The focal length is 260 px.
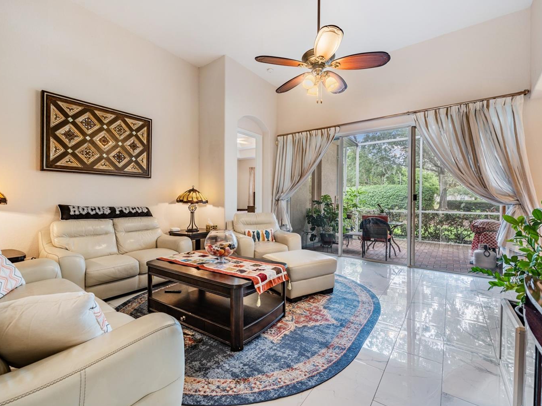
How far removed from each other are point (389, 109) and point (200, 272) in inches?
150

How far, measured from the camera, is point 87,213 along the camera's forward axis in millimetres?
3116

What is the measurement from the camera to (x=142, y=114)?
12.5 ft

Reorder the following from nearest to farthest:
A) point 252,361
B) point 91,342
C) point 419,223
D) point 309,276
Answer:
point 91,342, point 252,361, point 309,276, point 419,223

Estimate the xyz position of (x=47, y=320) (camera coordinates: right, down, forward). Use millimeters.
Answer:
(-765, 400, 860)

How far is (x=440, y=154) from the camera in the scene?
3704 mm

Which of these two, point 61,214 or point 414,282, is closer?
point 61,214

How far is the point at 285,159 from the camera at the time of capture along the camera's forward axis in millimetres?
5187

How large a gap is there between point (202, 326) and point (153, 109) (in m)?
3.38

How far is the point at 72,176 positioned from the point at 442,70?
5.25 metres

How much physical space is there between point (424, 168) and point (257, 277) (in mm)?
3447

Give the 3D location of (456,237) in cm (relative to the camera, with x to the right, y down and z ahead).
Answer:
(287, 53, 404)

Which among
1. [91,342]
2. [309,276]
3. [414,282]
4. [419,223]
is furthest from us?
[419,223]

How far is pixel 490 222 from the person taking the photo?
373cm

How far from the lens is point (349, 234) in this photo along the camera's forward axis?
487 cm

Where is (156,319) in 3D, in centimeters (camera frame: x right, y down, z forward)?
(-49, 49, 107)

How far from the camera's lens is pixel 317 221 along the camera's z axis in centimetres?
521

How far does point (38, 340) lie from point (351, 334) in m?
2.05

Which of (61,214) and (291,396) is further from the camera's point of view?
(61,214)

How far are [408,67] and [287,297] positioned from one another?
389 cm

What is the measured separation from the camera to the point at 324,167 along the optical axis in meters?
5.11

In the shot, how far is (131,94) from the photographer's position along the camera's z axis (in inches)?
145

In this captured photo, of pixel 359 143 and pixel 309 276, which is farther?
pixel 359 143
